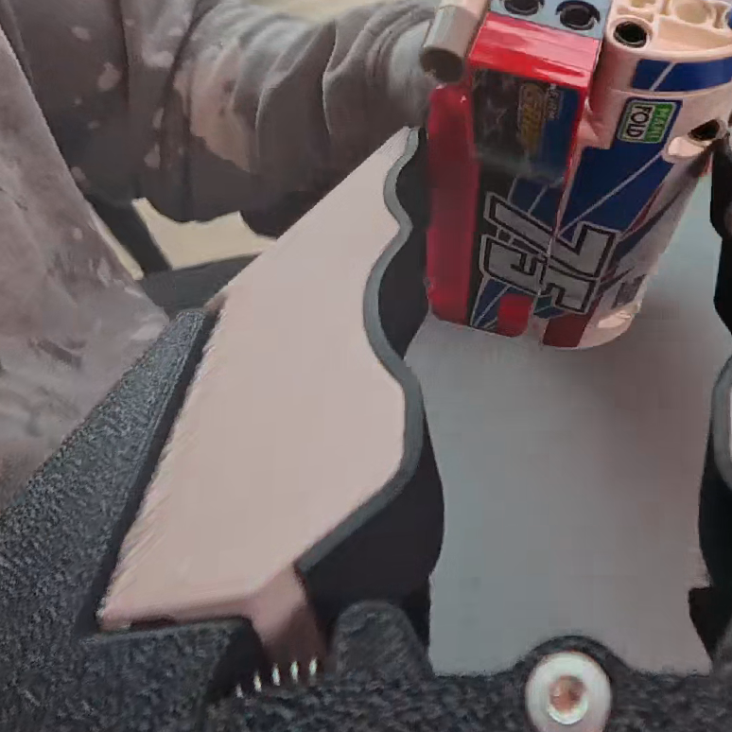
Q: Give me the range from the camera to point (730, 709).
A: Somewhere near 0.052 metres.
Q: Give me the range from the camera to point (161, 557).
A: Somewhere near 0.076 metres.
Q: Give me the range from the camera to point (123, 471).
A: Somewhere near 0.084 metres.
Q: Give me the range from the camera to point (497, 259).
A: Somewhere near 0.136 metres.
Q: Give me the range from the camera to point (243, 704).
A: Somewhere near 0.061 metres.
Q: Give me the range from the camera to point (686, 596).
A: Somewhere near 0.204 metres.
